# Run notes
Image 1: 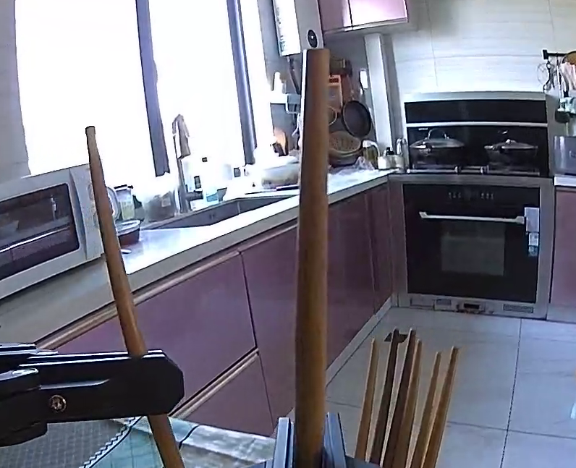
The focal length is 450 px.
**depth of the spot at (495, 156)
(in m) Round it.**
2.2 m

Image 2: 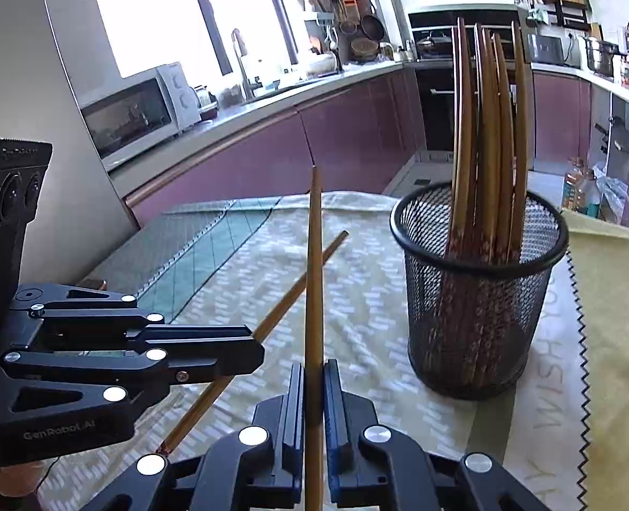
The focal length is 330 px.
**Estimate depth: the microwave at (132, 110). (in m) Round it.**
0.8 m

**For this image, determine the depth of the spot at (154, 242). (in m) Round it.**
0.5 m

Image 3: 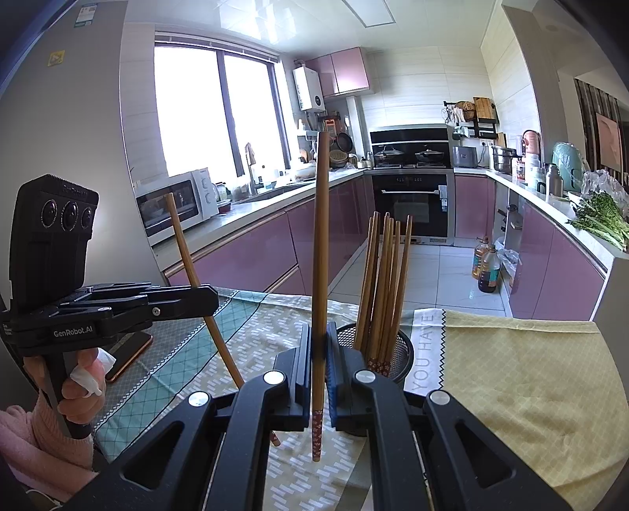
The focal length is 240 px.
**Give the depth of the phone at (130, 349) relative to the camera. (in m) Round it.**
0.4 m

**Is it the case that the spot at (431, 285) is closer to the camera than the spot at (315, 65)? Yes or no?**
yes

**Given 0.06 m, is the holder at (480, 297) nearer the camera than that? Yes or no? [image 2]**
no

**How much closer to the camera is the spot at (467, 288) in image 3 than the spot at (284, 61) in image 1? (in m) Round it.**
1.0 m

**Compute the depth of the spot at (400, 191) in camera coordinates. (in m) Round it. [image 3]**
2.2 m

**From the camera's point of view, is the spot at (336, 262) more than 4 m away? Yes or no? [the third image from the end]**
no

